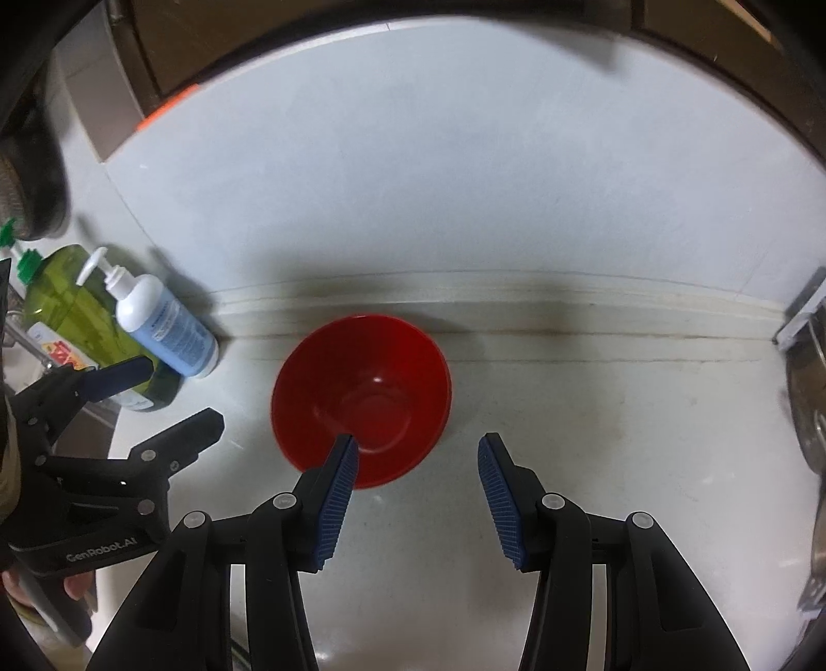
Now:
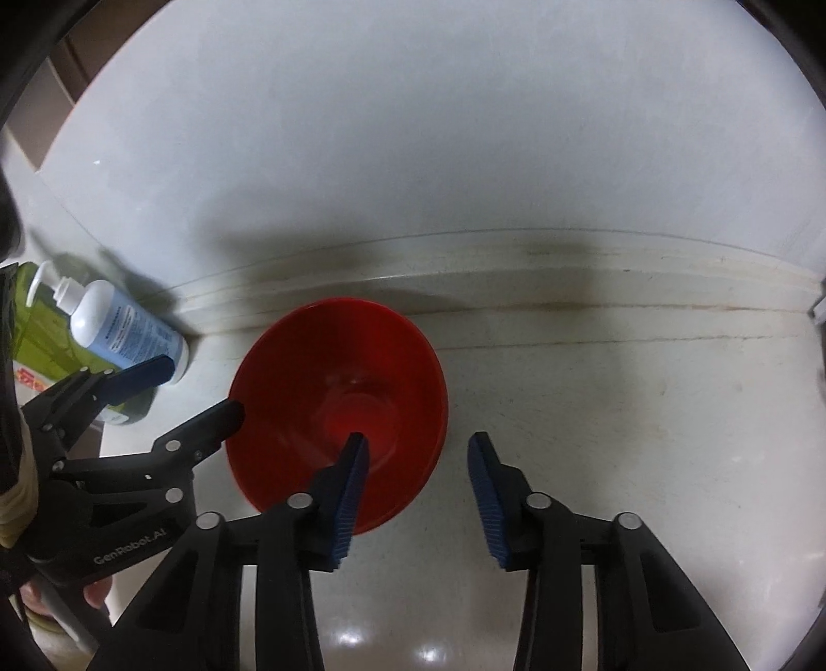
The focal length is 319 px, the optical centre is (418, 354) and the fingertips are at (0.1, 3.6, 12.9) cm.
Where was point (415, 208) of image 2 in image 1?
[433, 251]
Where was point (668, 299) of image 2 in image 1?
[629, 328]
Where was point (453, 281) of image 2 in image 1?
[456, 308]
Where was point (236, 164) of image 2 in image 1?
[300, 201]
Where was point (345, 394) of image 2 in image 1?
[367, 389]
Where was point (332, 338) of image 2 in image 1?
[362, 344]
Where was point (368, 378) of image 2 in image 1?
[387, 377]
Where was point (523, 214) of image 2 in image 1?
[512, 261]
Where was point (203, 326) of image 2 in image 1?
[235, 330]
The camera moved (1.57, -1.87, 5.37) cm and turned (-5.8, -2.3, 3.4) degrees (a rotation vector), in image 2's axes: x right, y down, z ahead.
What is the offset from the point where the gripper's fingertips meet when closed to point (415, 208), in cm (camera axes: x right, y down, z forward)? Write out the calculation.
Same point in image 1: (433, 251)
Lens distortion: small
With the camera's turn undone = (433, 251) rotated by (5.8, 2.3, -3.4) degrees = (439, 213)
Disparity in x = 439 − 415 = 24 px
Pixels from centre = 439 − 418 = 21 px
Depth = (focal length × move right − pixels from centre × move ahead) / disparity = (319 × 1.57 − 21 × 5.37) / 24 = (500.83 − 112.77) / 24 = 388.06 / 24 = 16.2 cm
Right of the camera ≈ -0.2 cm
Down from the camera ≈ -8.0 cm
Offset = (right, down, depth) − fingertips = (-0.2, -8.0, 16.2) − (0.1, 3.6, 12.9) = (-0.3, -11.6, 3.3) cm
Would closing now pinch that exact spot? no
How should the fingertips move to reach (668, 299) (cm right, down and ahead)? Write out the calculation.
Same point in image 1: (629, 328)
Lens distortion: too large to triangulate
Estimated depth ≈ 18.3 cm
Right of the camera ≈ 18.9 cm
Down from the camera ≈ -4.2 cm
Offset = (right, down, depth) − fingertips = (18.9, -4.2, 18.3) − (0.1, 3.6, 12.9) = (18.8, -7.8, 5.4) cm
Would closing now pinch that exact spot? no
